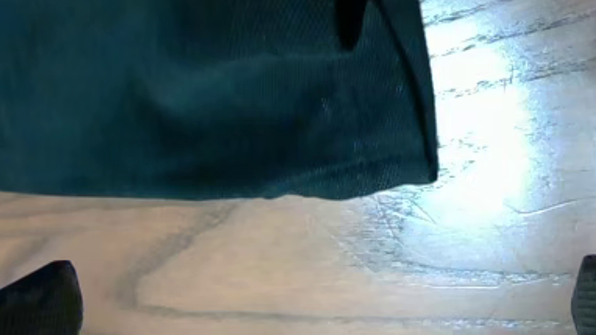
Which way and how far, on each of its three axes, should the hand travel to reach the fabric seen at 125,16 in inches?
2.2 inches left, 1.5 inches up and 2.7 inches forward, relative to the hand.
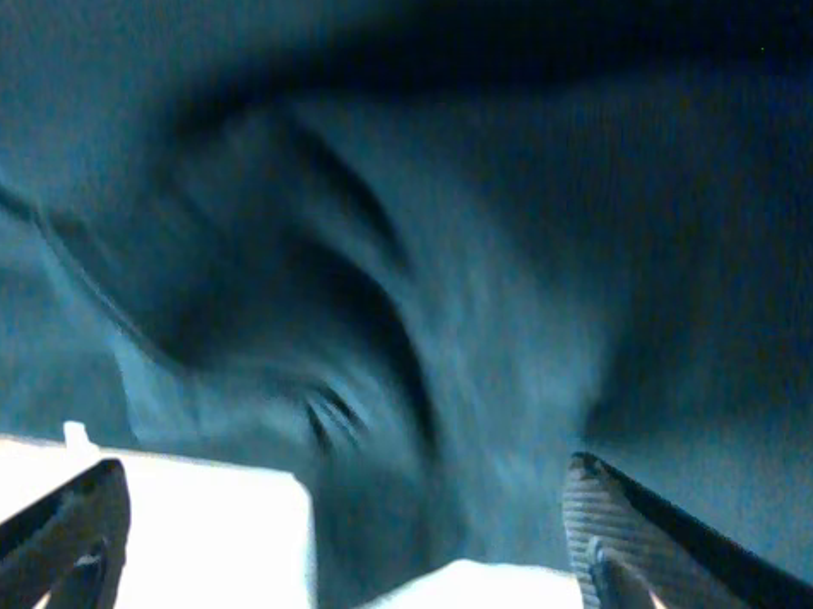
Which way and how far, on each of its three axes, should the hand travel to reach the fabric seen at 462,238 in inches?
1.1 inches right, 1.1 inches up and 2.2 inches forward, relative to the hand.
